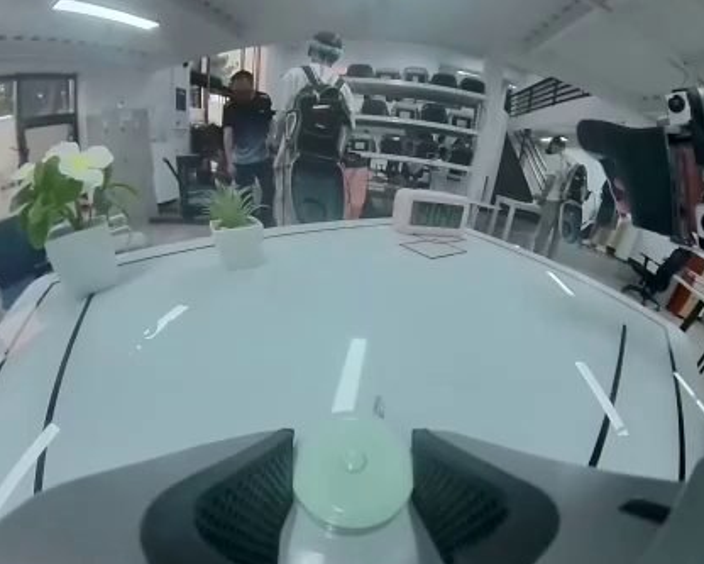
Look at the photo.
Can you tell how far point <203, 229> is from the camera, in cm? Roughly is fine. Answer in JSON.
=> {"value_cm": 326}
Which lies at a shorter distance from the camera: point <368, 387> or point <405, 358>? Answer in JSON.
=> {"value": "point <368, 387>"}
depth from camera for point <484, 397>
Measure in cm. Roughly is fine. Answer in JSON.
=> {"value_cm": 14}
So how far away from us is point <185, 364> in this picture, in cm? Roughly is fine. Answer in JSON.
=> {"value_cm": 14}
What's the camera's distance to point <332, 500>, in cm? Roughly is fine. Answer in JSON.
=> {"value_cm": 7}
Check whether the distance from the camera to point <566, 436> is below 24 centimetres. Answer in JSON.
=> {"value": true}
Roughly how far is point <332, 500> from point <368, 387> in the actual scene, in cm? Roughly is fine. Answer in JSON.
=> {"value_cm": 8}
